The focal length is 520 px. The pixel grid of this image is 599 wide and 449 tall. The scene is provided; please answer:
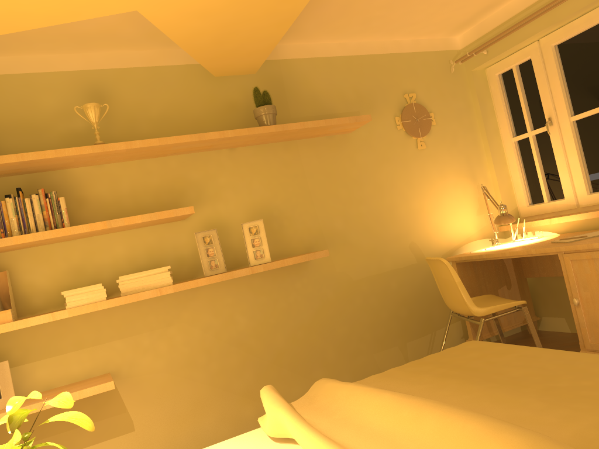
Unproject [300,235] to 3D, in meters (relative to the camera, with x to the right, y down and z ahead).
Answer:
(0.01, 0.07, 3.43)

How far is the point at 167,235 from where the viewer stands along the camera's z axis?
3.09 metres

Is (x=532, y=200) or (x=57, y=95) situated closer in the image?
(x=57, y=95)

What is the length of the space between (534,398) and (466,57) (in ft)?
9.83

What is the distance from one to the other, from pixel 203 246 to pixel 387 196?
1436mm

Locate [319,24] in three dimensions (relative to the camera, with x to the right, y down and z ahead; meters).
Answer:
(0.13, -1.29, 3.35)

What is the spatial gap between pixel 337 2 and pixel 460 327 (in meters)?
2.42

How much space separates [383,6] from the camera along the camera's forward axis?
3.29 metres

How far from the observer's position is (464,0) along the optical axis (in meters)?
3.48

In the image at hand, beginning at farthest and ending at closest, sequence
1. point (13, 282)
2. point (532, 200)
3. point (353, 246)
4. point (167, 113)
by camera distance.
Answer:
point (532, 200) → point (353, 246) → point (167, 113) → point (13, 282)

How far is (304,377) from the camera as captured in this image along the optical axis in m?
3.31

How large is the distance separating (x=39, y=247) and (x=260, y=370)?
4.78 feet

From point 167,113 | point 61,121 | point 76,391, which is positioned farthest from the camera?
point 167,113

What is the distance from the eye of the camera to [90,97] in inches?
118

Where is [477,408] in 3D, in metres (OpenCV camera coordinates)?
(0.55, 0.57, 1.61)

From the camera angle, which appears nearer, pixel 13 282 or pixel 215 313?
pixel 13 282

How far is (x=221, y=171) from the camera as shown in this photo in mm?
3269

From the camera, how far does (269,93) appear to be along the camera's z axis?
11.4 feet

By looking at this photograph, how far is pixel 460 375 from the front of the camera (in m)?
1.97

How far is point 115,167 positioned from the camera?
302 centimetres

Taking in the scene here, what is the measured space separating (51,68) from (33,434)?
199cm

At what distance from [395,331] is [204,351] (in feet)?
4.41

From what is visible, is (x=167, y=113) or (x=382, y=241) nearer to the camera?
(x=167, y=113)
